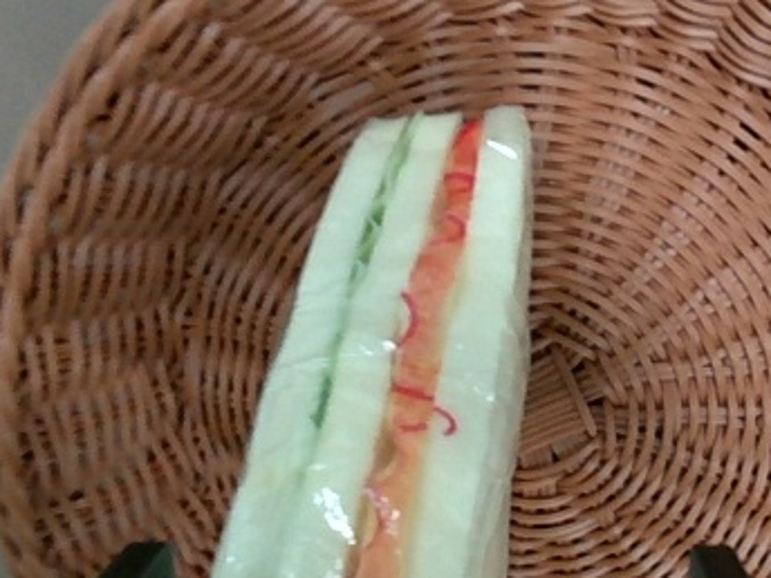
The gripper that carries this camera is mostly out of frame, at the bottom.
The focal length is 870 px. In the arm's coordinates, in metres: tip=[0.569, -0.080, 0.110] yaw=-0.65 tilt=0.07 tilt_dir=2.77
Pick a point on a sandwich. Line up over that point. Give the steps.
Sandwich: pixel (395, 422)
Spot straight below the gripper: (439, 556)
Gap right in the image ≈ -0.010 m
Gap up in the image ≈ 0.021 m
Image right, in the arm's axes = (cos(yaw), sin(yaw)) = (cos(-0.65), sin(-0.65)) = (0.796, -0.605)
Image up, in the arm's axes = (-sin(yaw), cos(yaw)) = (0.605, 0.796)
Move = gap right * image right + gap up * image up = -0.010 * (0.796, -0.605) + 0.021 * (0.605, 0.796) = (0.005, 0.023) m
Goal = tip + move = (0.569, -0.080) + (0.005, 0.023) = (0.574, -0.057) m
Distance to move = sqrt(0.005^2 + 0.023^2) = 0.024 m
Already lined up (within 0.02 m)? 0.024 >= 0.02, so no
